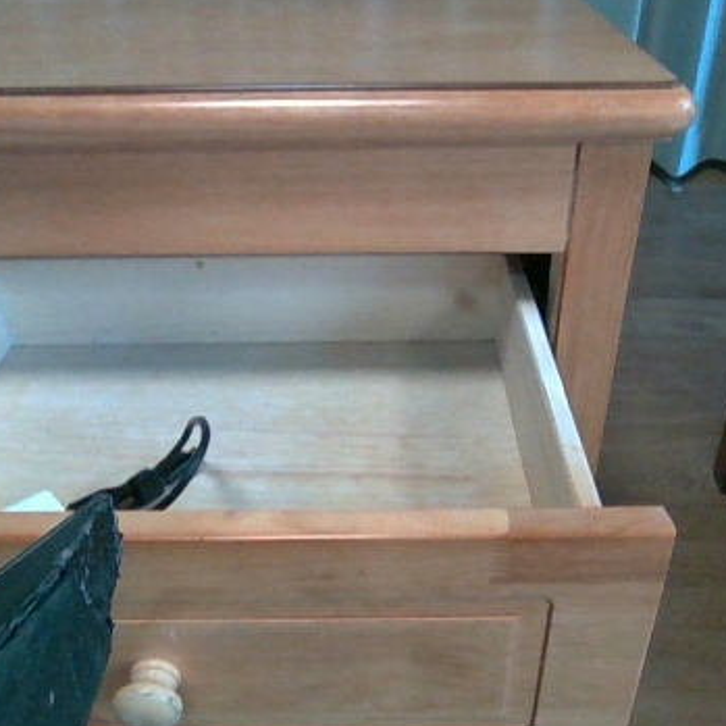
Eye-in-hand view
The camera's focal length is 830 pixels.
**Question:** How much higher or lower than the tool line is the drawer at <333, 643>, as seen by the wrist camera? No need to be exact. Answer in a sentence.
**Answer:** To line the gripper up with the drawer at <333, 643> in its own frame, it must move 180 mm down.

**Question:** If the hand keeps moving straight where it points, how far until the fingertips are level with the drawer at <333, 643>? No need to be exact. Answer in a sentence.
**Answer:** Ignoring sideways offset, the drawer at <333, 643> is ahead of the fingertips along the gripper's pointing direction by 128 mm.

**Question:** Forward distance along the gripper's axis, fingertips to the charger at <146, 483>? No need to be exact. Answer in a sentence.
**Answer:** The axial distance from the jaws to the charger at <146, 483> is 252 mm.

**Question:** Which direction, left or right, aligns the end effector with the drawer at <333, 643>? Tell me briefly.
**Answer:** Measured against the claw, the drawer at <333, 643> lies left.

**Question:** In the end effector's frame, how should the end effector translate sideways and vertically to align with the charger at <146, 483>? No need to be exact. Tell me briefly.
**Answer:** Move the gripper 125 mm left and 211 mm down.

